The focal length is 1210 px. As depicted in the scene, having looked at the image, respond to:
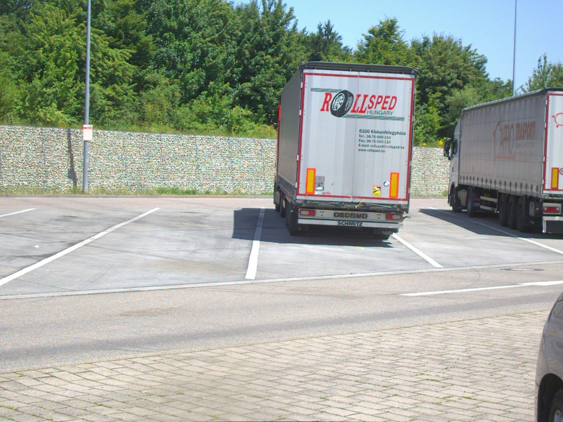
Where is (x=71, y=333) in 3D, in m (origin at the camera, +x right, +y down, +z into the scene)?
(-2.06, 1.20, 11.82)

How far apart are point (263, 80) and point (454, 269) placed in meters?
38.1

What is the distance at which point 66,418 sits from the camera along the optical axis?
23.2 feet

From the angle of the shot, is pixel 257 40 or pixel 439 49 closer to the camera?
pixel 257 40

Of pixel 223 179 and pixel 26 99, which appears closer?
pixel 26 99

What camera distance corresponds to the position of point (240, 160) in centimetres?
5455

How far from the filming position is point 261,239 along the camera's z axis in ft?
89.9

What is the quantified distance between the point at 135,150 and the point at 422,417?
143ft

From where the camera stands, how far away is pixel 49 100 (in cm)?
5024

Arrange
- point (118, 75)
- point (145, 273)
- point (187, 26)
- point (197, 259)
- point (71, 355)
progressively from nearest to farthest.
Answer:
point (71, 355), point (145, 273), point (197, 259), point (118, 75), point (187, 26)

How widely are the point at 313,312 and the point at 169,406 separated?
22.2 feet

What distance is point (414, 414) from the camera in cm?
752

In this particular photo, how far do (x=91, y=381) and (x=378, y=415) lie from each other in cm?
204

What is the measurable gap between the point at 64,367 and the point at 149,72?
46.6 metres

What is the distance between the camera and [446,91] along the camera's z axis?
2805 inches

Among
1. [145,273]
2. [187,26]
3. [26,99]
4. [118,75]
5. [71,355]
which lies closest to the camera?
[71,355]

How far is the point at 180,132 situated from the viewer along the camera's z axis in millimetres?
52942

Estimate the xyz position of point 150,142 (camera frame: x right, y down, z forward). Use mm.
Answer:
(-5563, -2857, 51003)

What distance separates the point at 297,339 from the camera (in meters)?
11.6

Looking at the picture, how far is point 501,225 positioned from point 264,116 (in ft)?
78.4

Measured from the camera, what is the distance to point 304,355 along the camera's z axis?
9.62m

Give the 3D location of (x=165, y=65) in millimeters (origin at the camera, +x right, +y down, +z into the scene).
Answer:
(-5399, -6736, 56100)

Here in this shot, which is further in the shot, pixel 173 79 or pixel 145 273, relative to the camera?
pixel 173 79
